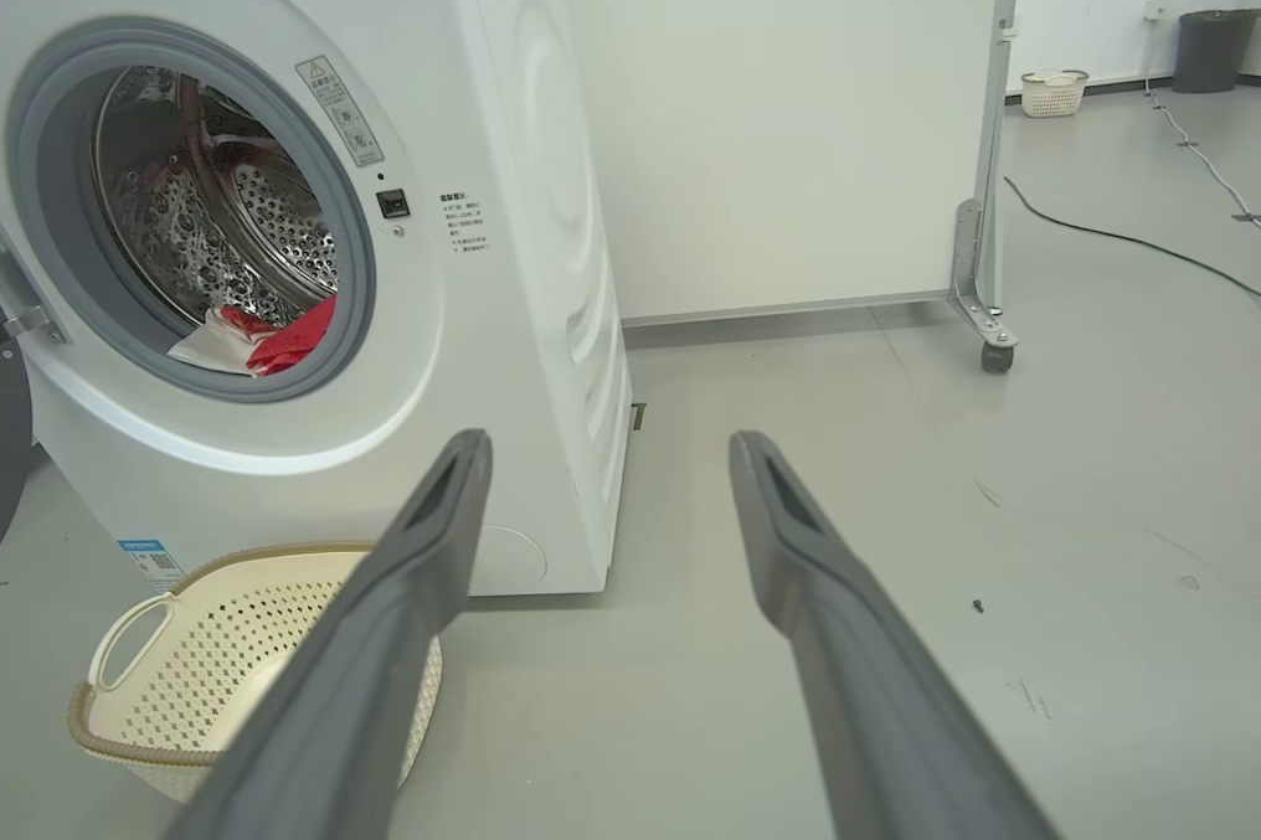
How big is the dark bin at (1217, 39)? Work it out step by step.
True size ≈ 27.4 cm
Edges: (1211, 92), (1221, 10)
Size in pixels = √((1221 - 1211)² + (92 - 10)²) = 83 px
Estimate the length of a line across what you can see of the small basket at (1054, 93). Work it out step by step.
True size ≈ 22.3 cm
Edges: (1022, 92), (1083, 94)
Size in pixels = √((1083 - 1022)² + (94 - 92)²) = 61 px
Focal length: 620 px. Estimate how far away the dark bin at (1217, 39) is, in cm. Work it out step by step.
Distance from the camera = focal length × true size / size in pixels = 620 × 27.4 / 83 = 204.7 cm
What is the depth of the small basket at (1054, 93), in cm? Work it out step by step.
Distance from the camera = focal length × true size / size in pixels = 620 × 22.3 / 61 = 226.7 cm
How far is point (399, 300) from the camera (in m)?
0.533
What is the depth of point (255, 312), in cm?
71.1
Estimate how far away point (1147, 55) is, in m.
2.273
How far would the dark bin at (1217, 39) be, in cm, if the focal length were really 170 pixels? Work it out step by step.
Distance from the camera = focal length × true size / size in pixels = 170 × 27.4 / 83 = 56.1 cm
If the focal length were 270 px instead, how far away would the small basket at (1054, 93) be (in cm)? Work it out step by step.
Distance from the camera = focal length × true size / size in pixels = 270 × 22.3 / 61 = 98.7 cm
